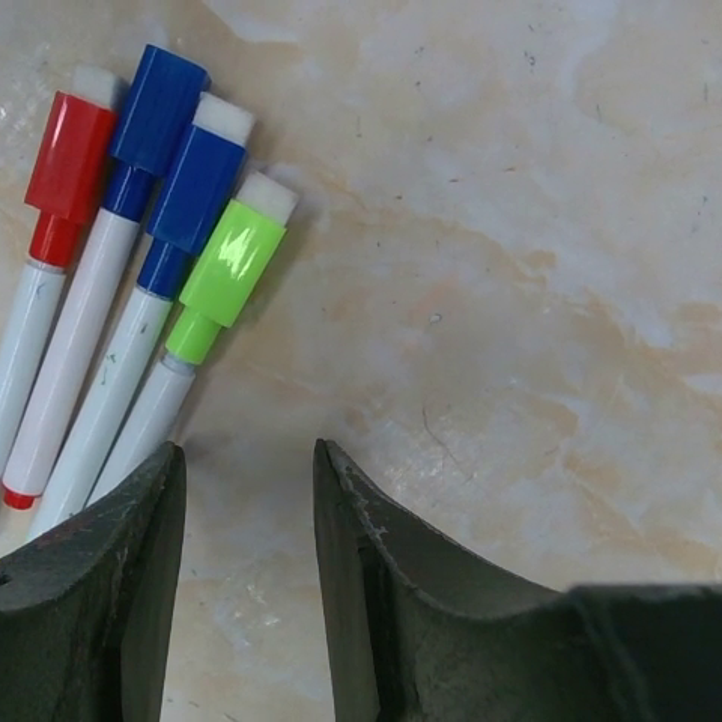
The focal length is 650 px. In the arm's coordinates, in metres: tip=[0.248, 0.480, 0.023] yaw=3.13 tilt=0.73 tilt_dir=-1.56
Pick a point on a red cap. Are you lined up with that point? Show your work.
Red cap: pixel (77, 128)
Going straight down, the gripper lands at: (249, 450)
Gap right in the image ≈ -0.034 m
Gap up in the image ≈ 0.069 m
Image right, in the arm's axes = (cos(yaw), sin(yaw)) = (cos(3.13), sin(3.13)) = (-1.000, 0.012)
Image up, in the arm's axes = (-sin(yaw), cos(yaw)) = (-0.012, -1.000)
Move = gap right × image right + gap up × image up = -0.034 × (-1.000, 0.012) + 0.069 × (-0.012, -1.000) = (0.033, -0.069) m
Goal = tip + move = (0.248, 0.480) + (0.033, -0.069) = (0.281, 0.411) m
Distance to move = √(0.033² + (-0.069)²) = 0.076 m
Lined up (within 0.02 m)? 0.076 ≥ 0.02, so no
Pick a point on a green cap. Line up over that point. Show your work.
Green cap: pixel (245, 236)
Going straight down, the gripper lands at: (249, 450)
Gap right in the image ≈ -0.001 m
Gap up in the image ≈ 0.048 m
Image right, in the arm's axes = (cos(yaw), sin(yaw)) = (cos(3.13), sin(3.13)) = (-1.000, 0.012)
Image up, in the arm's axes = (-sin(yaw), cos(yaw)) = (-0.012, -1.000)
Move = gap right × image right + gap up × image up = -0.001 × (-1.000, 0.012) + 0.048 × (-0.012, -1.000) = (0.000, -0.048) m
Goal = tip + move = (0.248, 0.480) + (0.000, -0.048) = (0.248, 0.432) m
Distance to move = √(0.000² + (-0.048)²) = 0.048 m
Already lined up (within 0.02 m)? 0.048 ≥ 0.02, so no
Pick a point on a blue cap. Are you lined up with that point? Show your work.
Blue cap: pixel (157, 112)
Going straight down, the gripper lands at: (249, 450)
Gap right in the image ≈ -0.019 m
Gap up in the image ≈ 0.073 m
Image right, in the arm's axes = (cos(yaw), sin(yaw)) = (cos(3.13), sin(3.13)) = (-1.000, 0.012)
Image up, in the arm's axes = (-sin(yaw), cos(yaw)) = (-0.012, -1.000)
Move = gap right × image right + gap up × image up = -0.019 × (-1.000, 0.012) + 0.073 × (-0.012, -1.000) = (0.018, -0.073) m
Goal = tip + move = (0.248, 0.480) + (0.018, -0.073) = (0.266, 0.407) m
Distance to move = √(0.018² + (-0.073)²) = 0.075 m
Lined up (within 0.02 m)? 0.075 ≥ 0.02, so no
